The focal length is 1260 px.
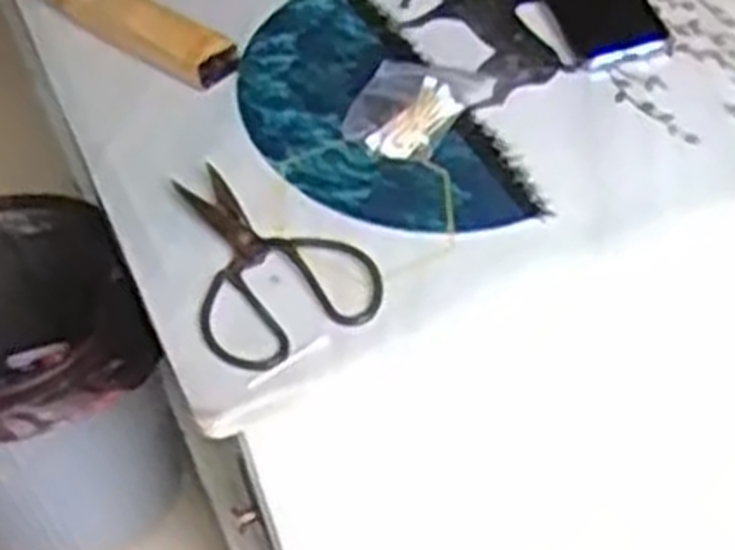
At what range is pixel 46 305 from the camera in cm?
121.4

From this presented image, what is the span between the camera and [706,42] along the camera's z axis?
97.2 centimetres

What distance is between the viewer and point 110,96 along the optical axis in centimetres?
100.8

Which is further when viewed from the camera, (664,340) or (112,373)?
(112,373)

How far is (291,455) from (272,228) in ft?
0.502

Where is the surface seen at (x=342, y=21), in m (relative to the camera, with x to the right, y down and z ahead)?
(-0.020, -0.209, 1.059)

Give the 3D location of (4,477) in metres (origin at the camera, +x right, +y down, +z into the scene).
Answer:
(-0.310, 0.174, 1.097)

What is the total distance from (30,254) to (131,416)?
0.589 ft

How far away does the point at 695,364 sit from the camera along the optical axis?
0.914 m

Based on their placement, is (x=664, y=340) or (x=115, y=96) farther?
(x=115, y=96)

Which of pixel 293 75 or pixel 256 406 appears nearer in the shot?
pixel 256 406

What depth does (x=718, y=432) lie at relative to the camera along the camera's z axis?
95.3 cm

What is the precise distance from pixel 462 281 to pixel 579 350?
12.0 centimetres

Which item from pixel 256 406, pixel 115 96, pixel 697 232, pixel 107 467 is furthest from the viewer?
pixel 107 467

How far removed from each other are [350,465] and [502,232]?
0.188 metres

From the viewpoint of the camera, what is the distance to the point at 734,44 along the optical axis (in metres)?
0.967

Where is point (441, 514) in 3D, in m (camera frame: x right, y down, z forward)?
(0.054, 0.176, 0.917)

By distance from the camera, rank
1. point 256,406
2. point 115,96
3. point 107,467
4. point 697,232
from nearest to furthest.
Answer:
point 256,406 → point 697,232 → point 115,96 → point 107,467

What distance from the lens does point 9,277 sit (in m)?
1.184

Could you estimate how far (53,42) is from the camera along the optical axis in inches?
44.16

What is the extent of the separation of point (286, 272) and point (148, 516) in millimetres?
435

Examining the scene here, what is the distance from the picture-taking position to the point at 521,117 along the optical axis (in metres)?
0.929

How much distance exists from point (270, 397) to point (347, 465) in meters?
0.107
